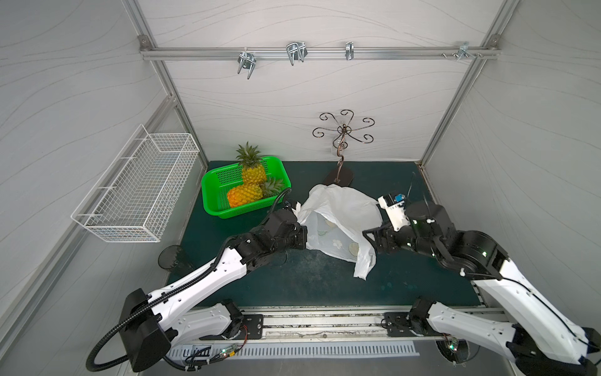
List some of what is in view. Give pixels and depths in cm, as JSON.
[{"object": "upright pineapple", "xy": [254, 173], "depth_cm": 102.2}, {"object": "aluminium base rail", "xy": [248, 322], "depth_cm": 76.2}, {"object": "lying pineapple", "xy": [238, 195], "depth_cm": 96.6}]
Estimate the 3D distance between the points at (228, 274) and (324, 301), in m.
0.45
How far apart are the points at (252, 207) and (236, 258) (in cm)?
50.5
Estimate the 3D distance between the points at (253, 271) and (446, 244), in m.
0.42
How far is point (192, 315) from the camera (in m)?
0.54
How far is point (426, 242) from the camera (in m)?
0.48
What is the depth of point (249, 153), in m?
0.97
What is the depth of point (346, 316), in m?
0.78
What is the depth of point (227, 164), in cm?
109.4
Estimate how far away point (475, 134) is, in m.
0.90
